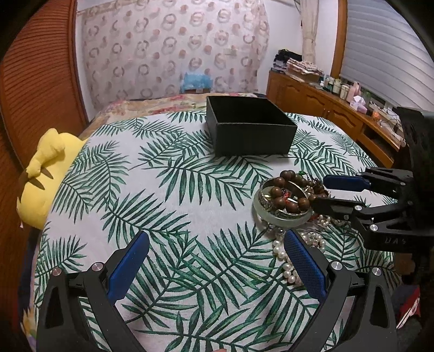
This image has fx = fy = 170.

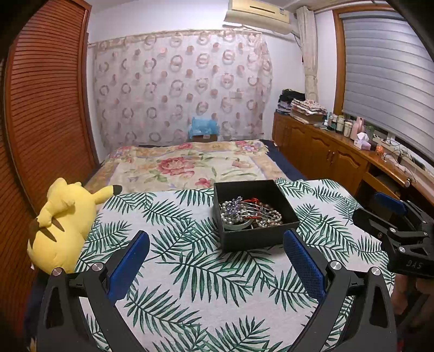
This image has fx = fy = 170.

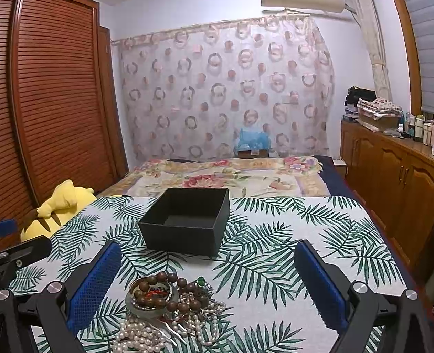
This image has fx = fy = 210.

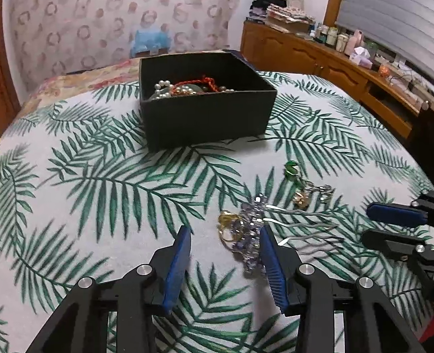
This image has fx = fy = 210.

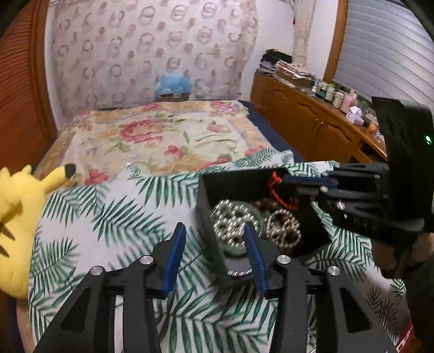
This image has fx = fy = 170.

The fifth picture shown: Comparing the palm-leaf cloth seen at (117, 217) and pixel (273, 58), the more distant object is pixel (273, 58).
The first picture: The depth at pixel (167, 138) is 282 millimetres.
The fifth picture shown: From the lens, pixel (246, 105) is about 1342 millimetres away.
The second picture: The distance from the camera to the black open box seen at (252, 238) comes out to 243 millimetres.
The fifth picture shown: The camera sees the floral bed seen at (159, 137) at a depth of 874 millimetres.
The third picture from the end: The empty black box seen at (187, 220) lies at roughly 415 millimetres from the camera.
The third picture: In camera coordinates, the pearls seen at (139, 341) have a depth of 178 millimetres.
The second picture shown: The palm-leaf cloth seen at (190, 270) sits 229 millimetres from the camera.
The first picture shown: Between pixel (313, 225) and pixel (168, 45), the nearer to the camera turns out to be pixel (313, 225).
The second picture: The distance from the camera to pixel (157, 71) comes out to 1555 millimetres.
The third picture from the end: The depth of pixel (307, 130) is 2030 millimetres.
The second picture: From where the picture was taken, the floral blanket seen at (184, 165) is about 1147 millimetres away.
